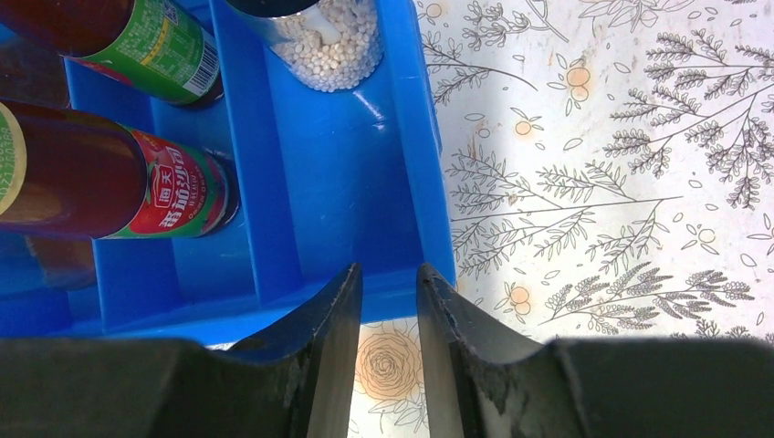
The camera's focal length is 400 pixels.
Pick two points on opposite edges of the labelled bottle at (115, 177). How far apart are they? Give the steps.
Actual size ≈ 4.7 cm
Endpoints: (109, 237), (121, 125)
Apparent size = √((121 − 109)² + (237 − 125)²) = 113 px
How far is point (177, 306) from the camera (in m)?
0.245
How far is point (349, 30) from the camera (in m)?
0.189
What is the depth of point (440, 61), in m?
0.237
